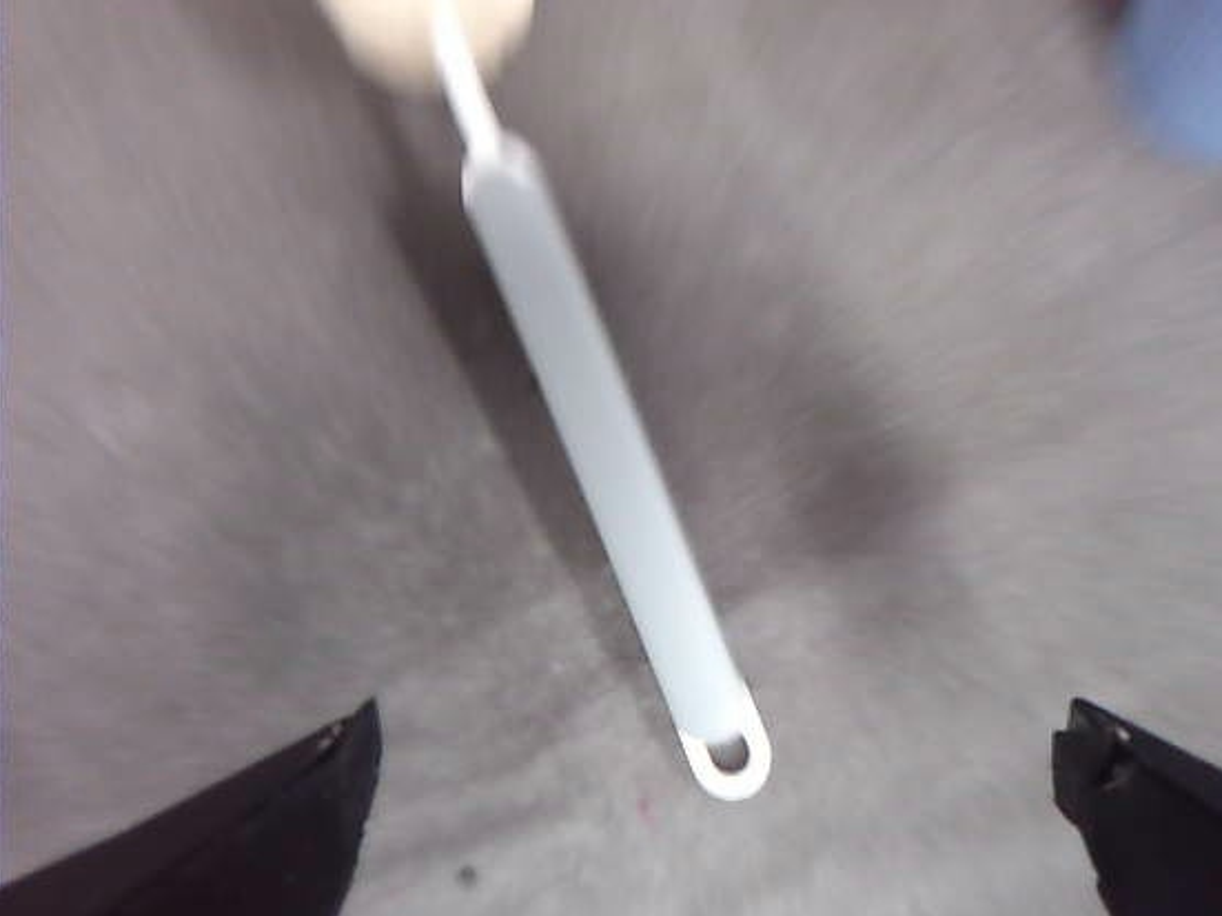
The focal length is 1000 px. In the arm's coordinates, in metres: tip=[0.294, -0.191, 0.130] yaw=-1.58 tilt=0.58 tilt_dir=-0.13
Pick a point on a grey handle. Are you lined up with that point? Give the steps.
Grey handle: at (599, 444)
Where the gripper would land: (688, 745)
Error right in the picture ~ -0.022 m
Error up in the picture ~ 0.074 m
Picture right, in the arm's axes = (cos(yaw), sin(yaw)) = (cos(-1.58), sin(-1.58)) = (-0.009, -1.000)
Picture up, in the arm's axes = (-sin(yaw), cos(yaw)) = (1.000, -0.009)
Move = error right * picture right + error up * picture up = -0.022 * (-0.009, -1.000) + 0.074 * (1.000, -0.009) = (0.074, 0.021) m
Goal = tip + move = (0.294, -0.191) + (0.074, 0.021) = (0.368, -0.170) m
Distance to move = sqrt(0.074**2 + 0.021**2) = 0.077 m
Lined up (within 0.02 m)? 0.077 >= 0.02, so no
